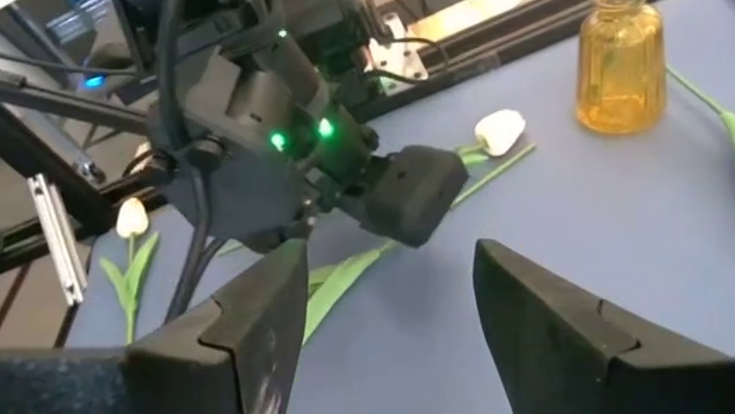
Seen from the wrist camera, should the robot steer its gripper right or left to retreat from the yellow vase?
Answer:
left
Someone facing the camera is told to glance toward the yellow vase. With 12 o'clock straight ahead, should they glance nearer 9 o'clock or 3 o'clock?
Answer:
9 o'clock
